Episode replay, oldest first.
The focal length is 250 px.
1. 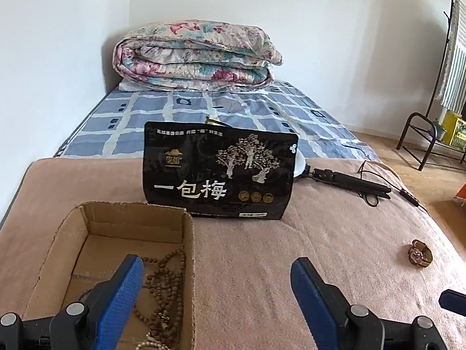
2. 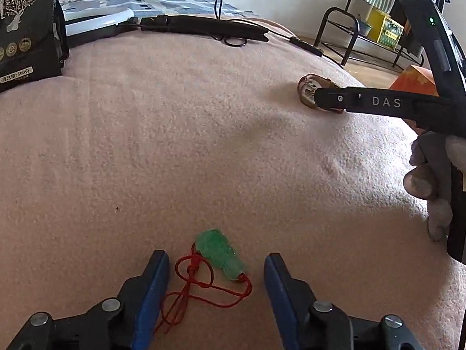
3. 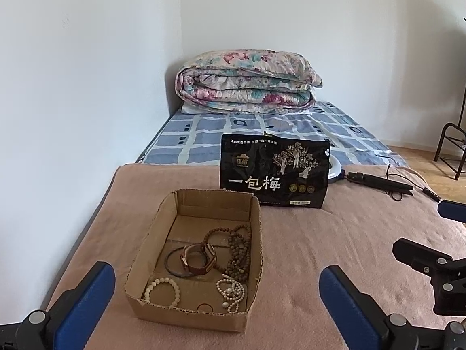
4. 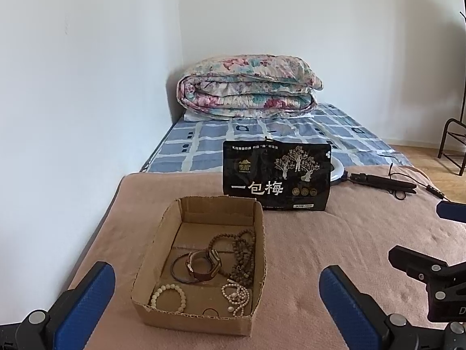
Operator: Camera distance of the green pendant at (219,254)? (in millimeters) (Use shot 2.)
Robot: 126 mm
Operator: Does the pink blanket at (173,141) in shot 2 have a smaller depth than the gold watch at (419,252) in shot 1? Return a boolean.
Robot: true
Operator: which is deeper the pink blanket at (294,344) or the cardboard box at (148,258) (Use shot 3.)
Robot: the cardboard box
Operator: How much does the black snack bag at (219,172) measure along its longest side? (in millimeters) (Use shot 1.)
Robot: 236 mm
